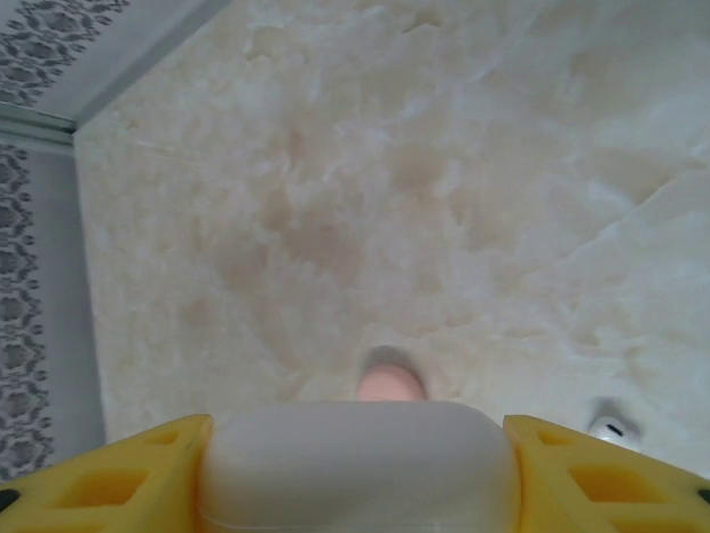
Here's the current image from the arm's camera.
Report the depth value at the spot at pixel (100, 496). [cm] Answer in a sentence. The spot at pixel (100, 496) has a depth from the camera of 6.2cm.
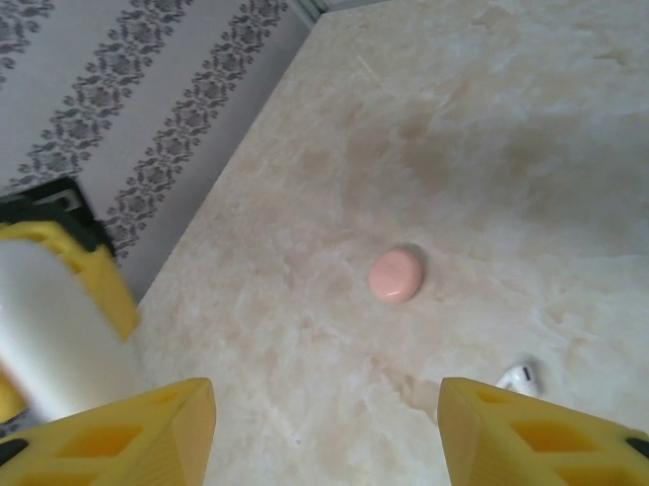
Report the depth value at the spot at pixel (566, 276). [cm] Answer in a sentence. The spot at pixel (566, 276) has a depth from the camera of 27.3cm.
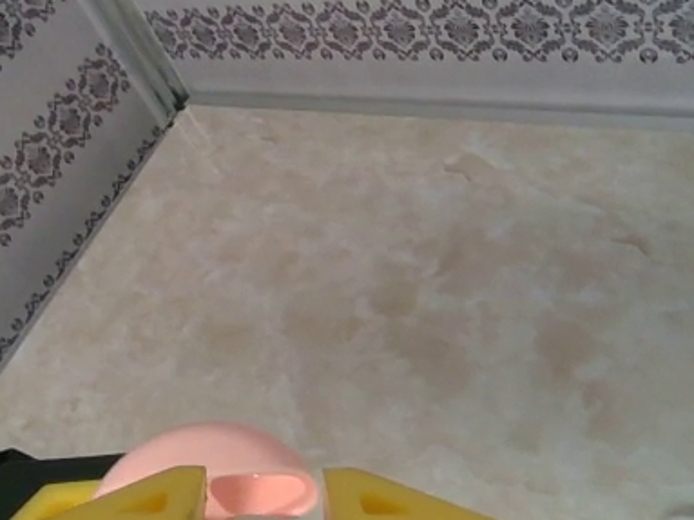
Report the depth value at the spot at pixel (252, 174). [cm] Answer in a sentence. The spot at pixel (252, 174) has a depth from the camera of 72.0cm.
